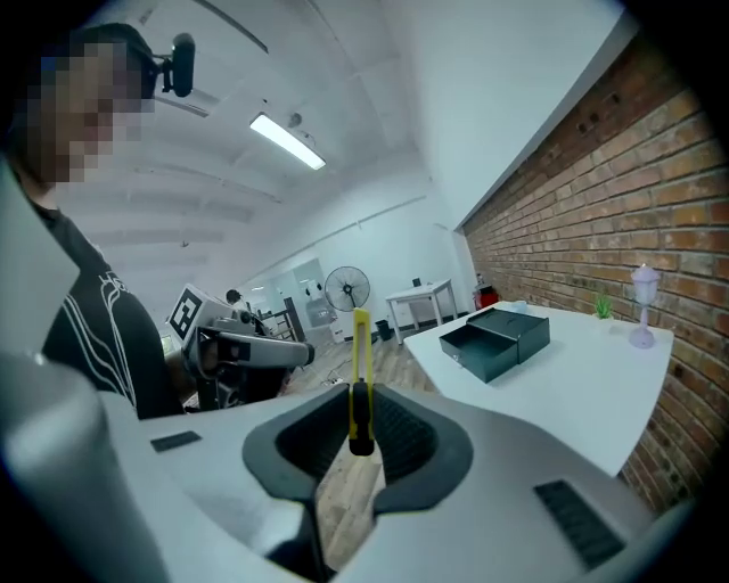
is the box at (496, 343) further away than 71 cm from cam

Nope

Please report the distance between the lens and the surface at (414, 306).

283.8 cm

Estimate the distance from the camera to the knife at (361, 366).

11.4 cm

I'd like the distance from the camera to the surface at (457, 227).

209.2 cm

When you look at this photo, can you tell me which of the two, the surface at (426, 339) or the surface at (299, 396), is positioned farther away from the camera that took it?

The surface at (426, 339)

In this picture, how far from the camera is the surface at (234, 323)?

19.0 cm

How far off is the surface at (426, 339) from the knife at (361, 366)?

66.6 cm

